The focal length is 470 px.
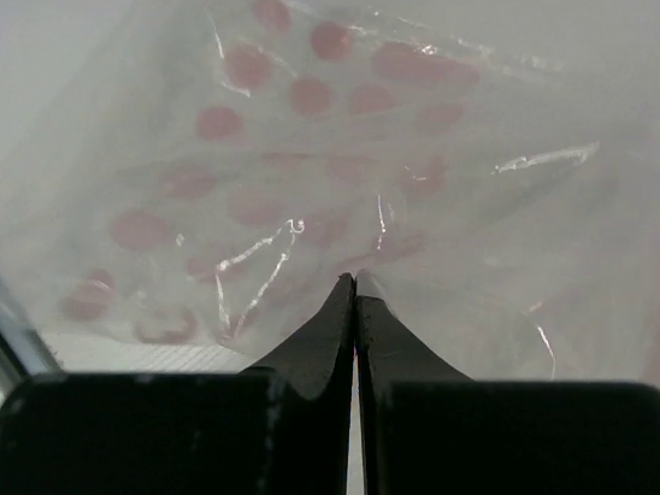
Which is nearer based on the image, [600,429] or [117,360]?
[600,429]

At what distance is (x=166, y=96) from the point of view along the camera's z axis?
0.29m

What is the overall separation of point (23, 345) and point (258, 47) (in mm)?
225

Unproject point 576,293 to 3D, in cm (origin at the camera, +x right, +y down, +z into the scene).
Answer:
(14.5, 2.6, 26.8)

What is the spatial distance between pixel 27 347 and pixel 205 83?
0.619 ft

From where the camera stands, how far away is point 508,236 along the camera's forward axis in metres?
0.28

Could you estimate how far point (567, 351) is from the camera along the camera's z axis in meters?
0.26

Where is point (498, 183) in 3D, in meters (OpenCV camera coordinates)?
(0.100, -0.039, 0.273)

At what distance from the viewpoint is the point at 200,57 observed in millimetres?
287

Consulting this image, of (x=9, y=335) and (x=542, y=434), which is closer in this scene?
(x=542, y=434)

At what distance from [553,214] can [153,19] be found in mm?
263

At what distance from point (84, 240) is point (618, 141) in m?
0.33

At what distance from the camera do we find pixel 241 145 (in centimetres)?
28.7

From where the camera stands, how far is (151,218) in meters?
0.28

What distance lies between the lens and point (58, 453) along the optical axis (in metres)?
0.04

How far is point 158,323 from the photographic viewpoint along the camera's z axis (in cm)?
27.5

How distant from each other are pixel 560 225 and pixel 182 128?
0.775 ft

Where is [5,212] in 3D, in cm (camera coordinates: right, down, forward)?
(-18.8, -2.0, 27.8)

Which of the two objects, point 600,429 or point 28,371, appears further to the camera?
point 28,371

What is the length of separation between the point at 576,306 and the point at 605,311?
0.02 m

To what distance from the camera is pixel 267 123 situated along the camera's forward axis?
0.29m
